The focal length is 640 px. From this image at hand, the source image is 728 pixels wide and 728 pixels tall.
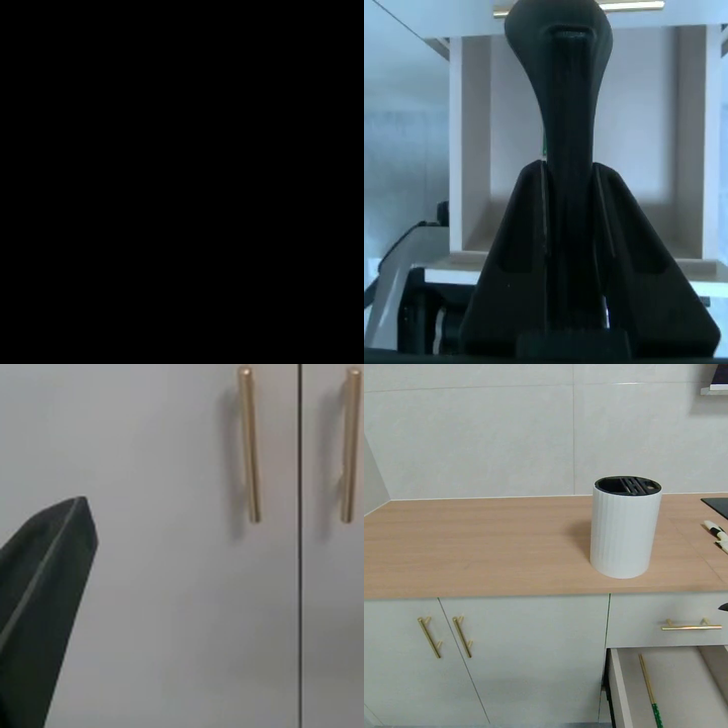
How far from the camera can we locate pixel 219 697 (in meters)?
0.824

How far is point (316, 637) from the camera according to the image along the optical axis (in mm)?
720

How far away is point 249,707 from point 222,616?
194 mm

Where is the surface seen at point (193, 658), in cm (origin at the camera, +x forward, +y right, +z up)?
(76.5, 1.8, -13.5)

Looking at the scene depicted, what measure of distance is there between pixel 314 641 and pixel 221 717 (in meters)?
0.205

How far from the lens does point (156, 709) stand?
85.2 cm

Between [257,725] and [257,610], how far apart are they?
0.246 meters

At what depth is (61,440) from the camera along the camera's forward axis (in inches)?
22.03

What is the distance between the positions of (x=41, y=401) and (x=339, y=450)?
0.250 meters

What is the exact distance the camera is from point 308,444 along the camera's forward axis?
53.5 cm

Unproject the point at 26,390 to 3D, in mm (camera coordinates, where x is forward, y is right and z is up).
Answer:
(528, -120, 124)

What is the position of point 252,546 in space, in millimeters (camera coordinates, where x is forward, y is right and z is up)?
(626, 72, 0)

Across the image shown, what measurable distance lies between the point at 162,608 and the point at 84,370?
0.287 meters

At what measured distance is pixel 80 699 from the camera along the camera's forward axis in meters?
0.844

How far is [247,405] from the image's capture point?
0.487 m

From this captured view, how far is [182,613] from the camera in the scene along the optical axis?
2.321 feet

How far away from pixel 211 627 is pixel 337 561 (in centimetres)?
17.3

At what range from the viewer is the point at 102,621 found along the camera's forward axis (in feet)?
2.384
